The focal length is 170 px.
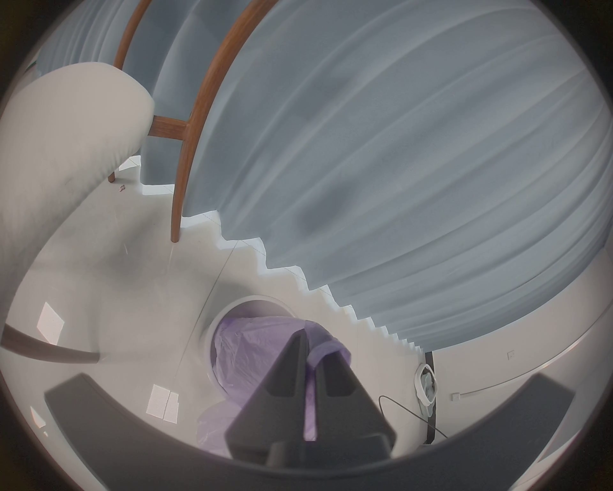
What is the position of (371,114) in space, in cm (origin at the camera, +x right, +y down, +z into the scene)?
(13.4, -27.3, 27.1)

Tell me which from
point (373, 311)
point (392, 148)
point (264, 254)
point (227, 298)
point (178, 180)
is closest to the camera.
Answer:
point (178, 180)

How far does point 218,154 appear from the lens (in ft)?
1.14

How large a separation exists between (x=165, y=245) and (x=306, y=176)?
1.579ft

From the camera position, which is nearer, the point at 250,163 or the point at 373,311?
the point at 250,163

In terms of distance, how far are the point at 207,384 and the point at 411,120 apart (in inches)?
33.66

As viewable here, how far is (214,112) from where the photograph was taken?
0.25 m

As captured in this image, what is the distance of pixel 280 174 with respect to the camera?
36.0 centimetres

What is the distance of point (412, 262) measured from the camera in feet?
1.88

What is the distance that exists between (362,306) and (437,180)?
2.313ft

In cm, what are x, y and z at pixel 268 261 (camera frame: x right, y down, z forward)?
(-14.3, 5.4, 62.0)

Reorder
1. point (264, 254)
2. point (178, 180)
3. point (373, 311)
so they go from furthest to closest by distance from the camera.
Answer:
point (373, 311), point (264, 254), point (178, 180)

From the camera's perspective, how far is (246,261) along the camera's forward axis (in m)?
0.62

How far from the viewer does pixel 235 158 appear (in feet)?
1.29

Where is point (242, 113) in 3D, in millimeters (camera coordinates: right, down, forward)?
(-138, -285, 281)

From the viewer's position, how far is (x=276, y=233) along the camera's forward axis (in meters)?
0.60

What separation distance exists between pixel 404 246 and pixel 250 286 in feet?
1.79

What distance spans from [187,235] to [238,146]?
13.61 inches

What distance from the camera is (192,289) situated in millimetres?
437

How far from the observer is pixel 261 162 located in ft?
1.27

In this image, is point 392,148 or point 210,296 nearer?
point 392,148

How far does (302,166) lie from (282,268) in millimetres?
472
